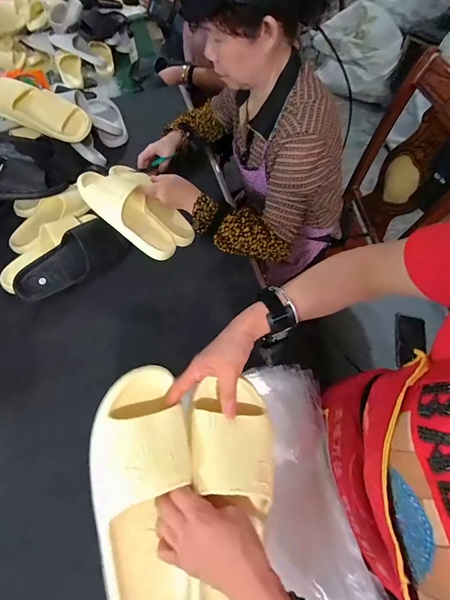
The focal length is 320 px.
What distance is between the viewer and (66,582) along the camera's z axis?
0.519 metres

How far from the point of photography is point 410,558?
0.759ft

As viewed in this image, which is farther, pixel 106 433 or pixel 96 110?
pixel 96 110

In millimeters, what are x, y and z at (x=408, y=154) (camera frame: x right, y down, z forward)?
(534, -429, 904)

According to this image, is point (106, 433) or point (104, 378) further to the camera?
point (104, 378)

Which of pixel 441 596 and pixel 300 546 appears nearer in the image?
pixel 441 596

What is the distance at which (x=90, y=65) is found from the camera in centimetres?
128.6

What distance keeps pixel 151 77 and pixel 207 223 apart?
3.012 feet

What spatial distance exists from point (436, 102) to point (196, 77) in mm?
872

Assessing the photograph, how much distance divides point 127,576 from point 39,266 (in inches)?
21.62

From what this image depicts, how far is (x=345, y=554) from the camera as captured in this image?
0.458 meters

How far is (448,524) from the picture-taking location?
0.216 metres

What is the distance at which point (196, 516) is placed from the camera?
323mm

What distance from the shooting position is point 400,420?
0.814 feet

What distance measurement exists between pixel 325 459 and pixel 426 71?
3.307 ft

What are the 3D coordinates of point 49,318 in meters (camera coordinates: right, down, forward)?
(-0.376, 0.035, 0.662)

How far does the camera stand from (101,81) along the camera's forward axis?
132.5 centimetres

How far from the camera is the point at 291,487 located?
0.502m

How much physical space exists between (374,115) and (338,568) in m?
2.422

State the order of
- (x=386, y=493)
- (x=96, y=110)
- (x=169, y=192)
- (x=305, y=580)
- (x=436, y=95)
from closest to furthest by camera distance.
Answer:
(x=386, y=493)
(x=305, y=580)
(x=169, y=192)
(x=436, y=95)
(x=96, y=110)

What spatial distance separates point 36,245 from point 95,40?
1234mm

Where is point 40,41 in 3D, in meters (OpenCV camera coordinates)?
(-0.862, -1.212, 1.308)

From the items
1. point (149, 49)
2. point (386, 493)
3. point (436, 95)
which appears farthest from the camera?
point (149, 49)
